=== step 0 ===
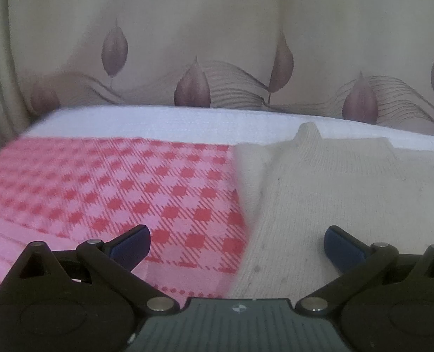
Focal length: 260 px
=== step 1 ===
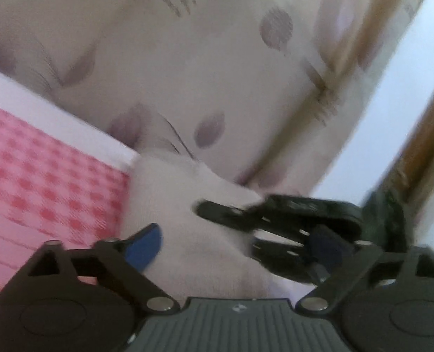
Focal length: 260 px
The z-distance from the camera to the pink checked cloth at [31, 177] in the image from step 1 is 19.3 centimetres.
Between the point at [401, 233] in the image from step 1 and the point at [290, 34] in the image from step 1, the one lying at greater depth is the point at [290, 34] in the image from step 1.
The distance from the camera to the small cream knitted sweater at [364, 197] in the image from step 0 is 18.8 centimetres.
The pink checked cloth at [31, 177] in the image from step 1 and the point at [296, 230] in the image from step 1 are 24.2 centimetres apart.
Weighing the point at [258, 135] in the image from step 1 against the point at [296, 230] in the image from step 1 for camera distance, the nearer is the point at [296, 230] in the image from step 1.
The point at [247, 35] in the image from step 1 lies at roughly 42.2 centimetres from the camera.
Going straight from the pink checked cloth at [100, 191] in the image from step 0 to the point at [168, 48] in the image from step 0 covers 24.3 centimetres.
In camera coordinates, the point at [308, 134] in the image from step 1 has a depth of 55.4 centimetres.
